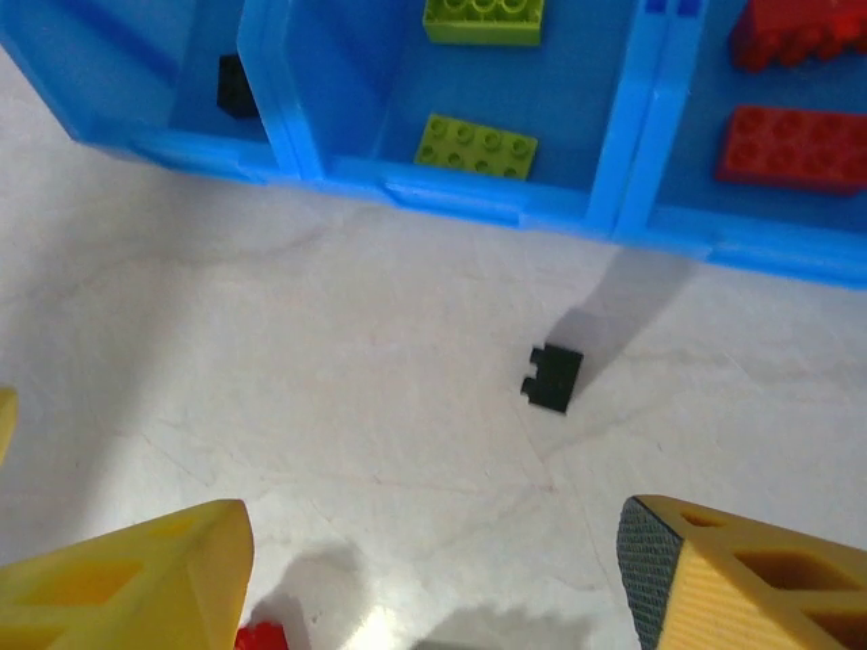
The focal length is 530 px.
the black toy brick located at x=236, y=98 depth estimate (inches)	12.8
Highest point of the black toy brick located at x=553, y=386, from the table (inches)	1.3
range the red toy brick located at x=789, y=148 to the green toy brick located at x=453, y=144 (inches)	6.5
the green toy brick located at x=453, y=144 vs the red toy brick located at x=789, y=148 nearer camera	red toy brick
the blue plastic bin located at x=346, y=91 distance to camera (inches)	10.7
